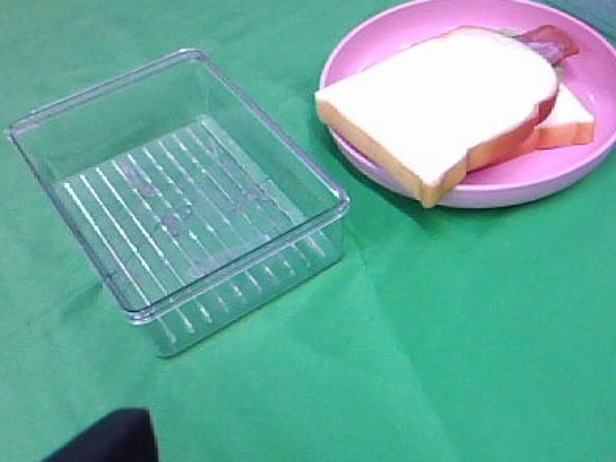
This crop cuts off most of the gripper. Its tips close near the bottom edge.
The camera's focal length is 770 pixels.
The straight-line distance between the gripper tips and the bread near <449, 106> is 0.411 m.
